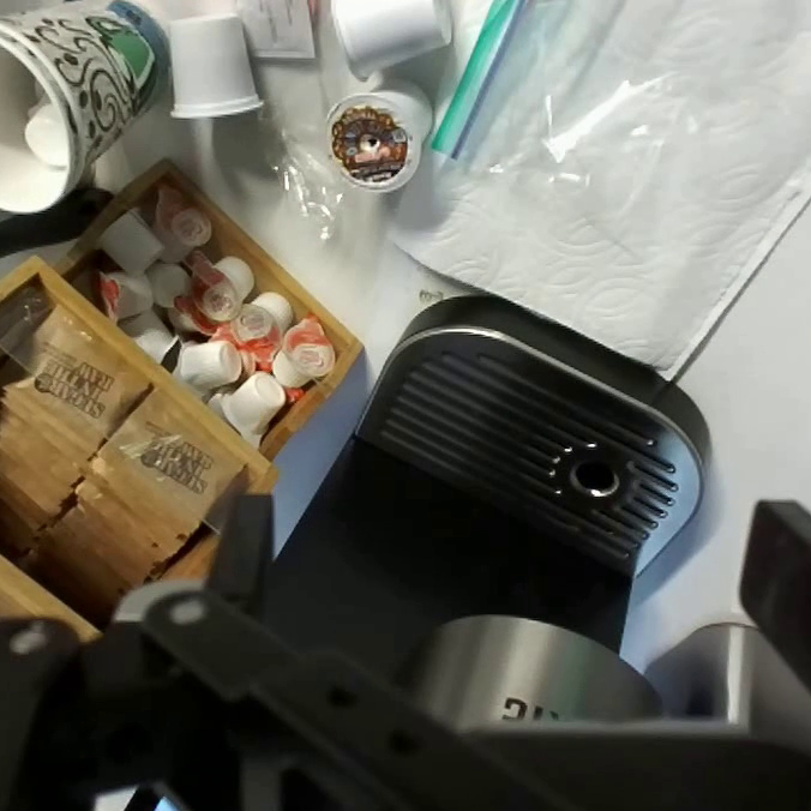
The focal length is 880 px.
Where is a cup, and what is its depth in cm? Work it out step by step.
Pixel: (210, 55)
Edges: (172, 69), (250, 62)
Apparent span = sqrt((250 - 172)**2 + (69 - 62)**2) = 78 px
Physical span ~ 4.0 cm
Depth = focal length * physical span / apparent span = 880 * 4.0 / 78 = 45.1 cm
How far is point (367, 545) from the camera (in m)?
0.52
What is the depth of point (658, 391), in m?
0.49
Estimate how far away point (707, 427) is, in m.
0.51
